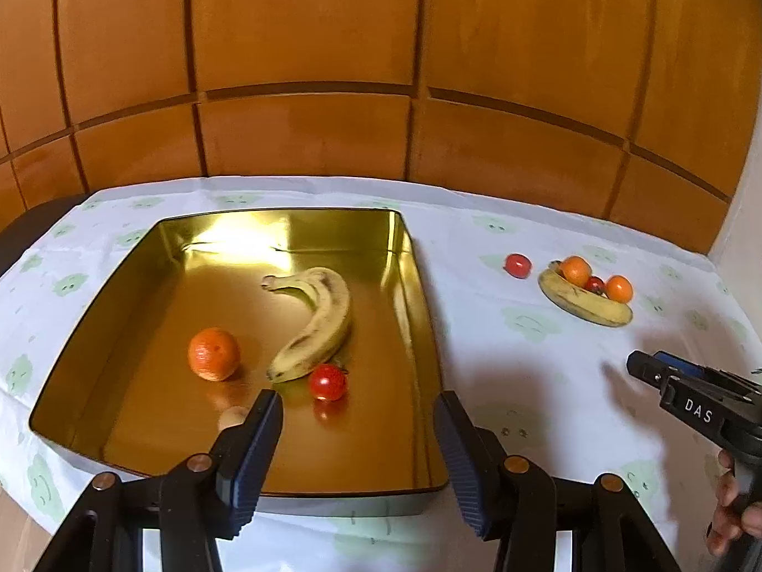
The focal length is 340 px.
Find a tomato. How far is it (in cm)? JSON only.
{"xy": [326, 379], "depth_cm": 22.2}
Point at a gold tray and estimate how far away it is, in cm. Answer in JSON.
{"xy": [123, 399], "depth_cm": 22.2}
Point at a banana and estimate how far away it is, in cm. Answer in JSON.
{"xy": [573, 299], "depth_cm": 30.7}
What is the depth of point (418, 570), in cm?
15.0
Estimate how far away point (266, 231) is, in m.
0.35
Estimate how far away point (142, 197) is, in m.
0.51
